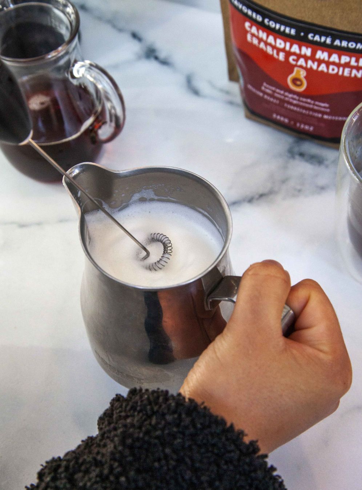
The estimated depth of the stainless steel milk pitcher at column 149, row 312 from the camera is 37.9cm.
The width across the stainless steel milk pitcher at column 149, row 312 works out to 10.7cm.
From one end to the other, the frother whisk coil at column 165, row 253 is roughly 2.0cm.
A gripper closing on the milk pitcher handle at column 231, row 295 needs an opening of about 1.3cm.
